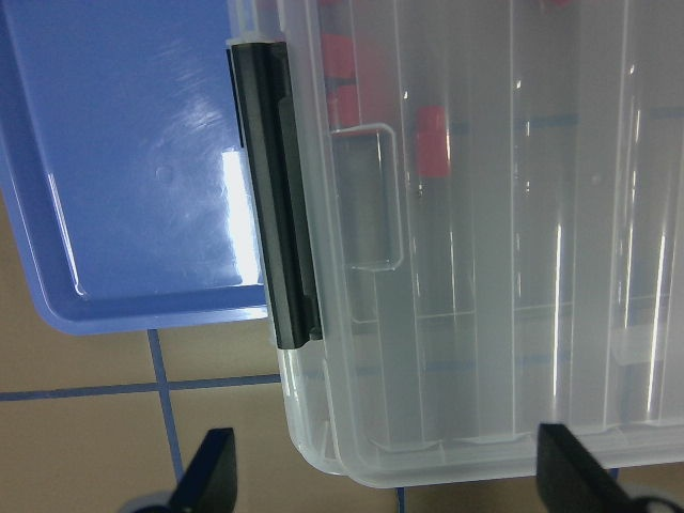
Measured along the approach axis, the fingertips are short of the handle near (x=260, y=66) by 11 cm.
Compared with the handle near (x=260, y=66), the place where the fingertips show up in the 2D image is lower.
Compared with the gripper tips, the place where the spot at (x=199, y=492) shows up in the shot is lower.
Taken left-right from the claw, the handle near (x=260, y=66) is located 6 cm left.
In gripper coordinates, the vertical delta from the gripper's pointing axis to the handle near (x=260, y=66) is 15 cm up.
